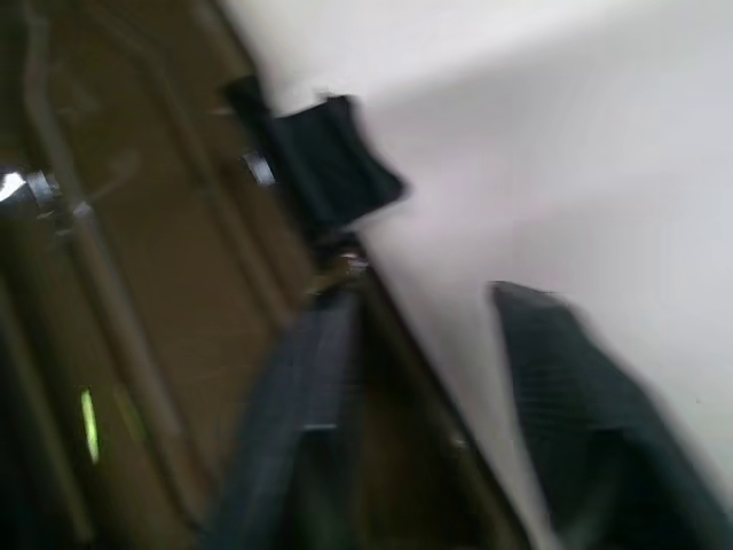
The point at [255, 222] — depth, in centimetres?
Its depth is about 10.3 centimetres.
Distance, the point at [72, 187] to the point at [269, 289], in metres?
Approximately 0.054 metres.
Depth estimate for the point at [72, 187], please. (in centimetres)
Roughly 10.6 centimetres.
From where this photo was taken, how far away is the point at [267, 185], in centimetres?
Approximately 9.7 centimetres.
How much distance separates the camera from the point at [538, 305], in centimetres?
I'd say 7.9 centimetres.
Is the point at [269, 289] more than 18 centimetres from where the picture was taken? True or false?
false
